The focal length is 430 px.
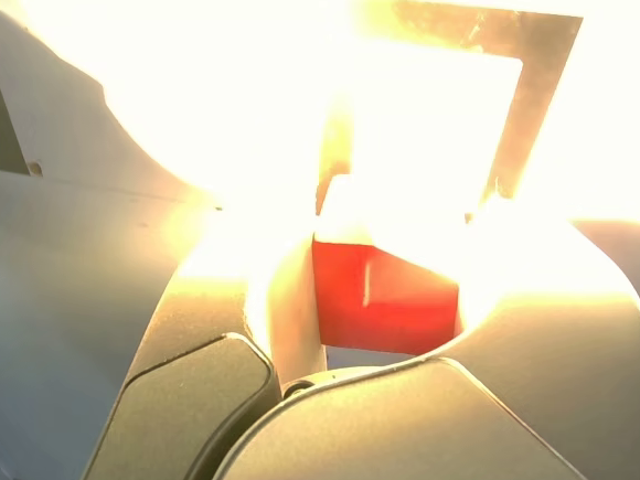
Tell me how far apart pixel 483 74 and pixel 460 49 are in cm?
1.5

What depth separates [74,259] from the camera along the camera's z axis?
0.281 m

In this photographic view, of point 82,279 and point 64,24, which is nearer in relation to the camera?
point 64,24

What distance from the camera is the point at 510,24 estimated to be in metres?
0.168

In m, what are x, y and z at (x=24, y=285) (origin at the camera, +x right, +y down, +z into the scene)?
(-0.212, 0.033, 0.305)

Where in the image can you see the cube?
(385, 296)

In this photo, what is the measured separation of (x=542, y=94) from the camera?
17.9 cm

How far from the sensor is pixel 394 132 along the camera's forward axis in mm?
199

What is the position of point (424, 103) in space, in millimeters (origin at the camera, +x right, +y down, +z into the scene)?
(46, -60, 189)

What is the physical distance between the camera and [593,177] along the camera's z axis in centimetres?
19.5

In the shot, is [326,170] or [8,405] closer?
[326,170]

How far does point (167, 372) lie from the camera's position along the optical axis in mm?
69

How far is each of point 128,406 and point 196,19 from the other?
17.3cm

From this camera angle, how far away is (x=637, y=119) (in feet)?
0.586

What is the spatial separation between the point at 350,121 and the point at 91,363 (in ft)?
0.946

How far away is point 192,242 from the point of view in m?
0.256

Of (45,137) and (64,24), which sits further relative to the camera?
(45,137)

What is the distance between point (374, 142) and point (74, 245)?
0.667ft
